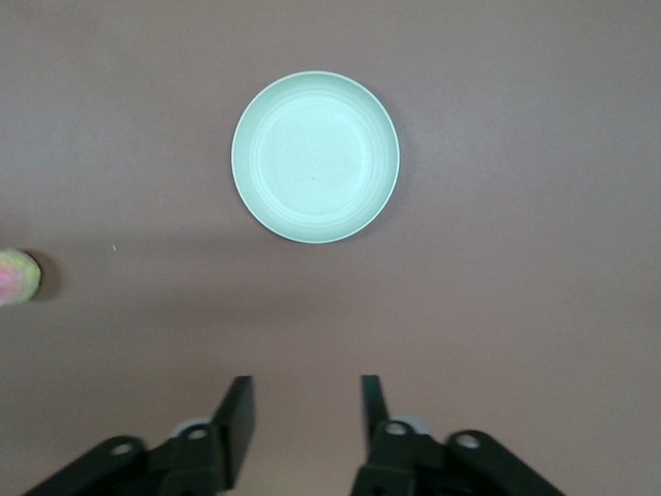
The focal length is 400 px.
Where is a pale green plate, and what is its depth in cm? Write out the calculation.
Pixel: (315, 156)
Opposite edges: (315, 71), (315, 243)
Size in the image = 243 - 71 = 172 px
Real size ≈ 22.5 cm
Depth = focal length * real size / size in the image = 400 * 22.5 / 172 = 52.3 cm
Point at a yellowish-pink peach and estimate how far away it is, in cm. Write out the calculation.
Pixel: (18, 278)
Opposite edges: (20, 251), (20, 303)
Size in the image = 303 - 251 = 52 px
Real size ≈ 7.3 cm
Depth = focal length * real size / size in the image = 400 * 7.3 / 52 = 56.2 cm
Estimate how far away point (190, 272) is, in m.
0.585
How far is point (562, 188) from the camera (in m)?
0.549
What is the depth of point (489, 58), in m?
0.525
